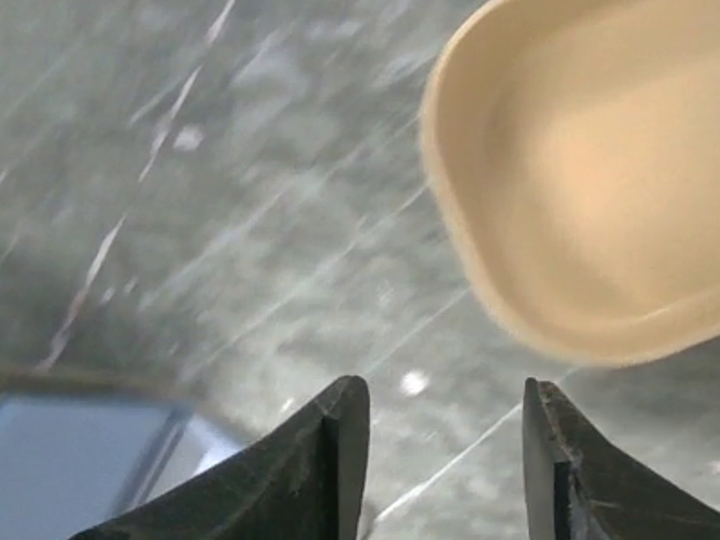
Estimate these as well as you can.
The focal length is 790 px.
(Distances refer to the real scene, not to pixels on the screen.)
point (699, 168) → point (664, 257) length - 28mm
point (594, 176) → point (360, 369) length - 97mm
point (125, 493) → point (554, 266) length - 161mm
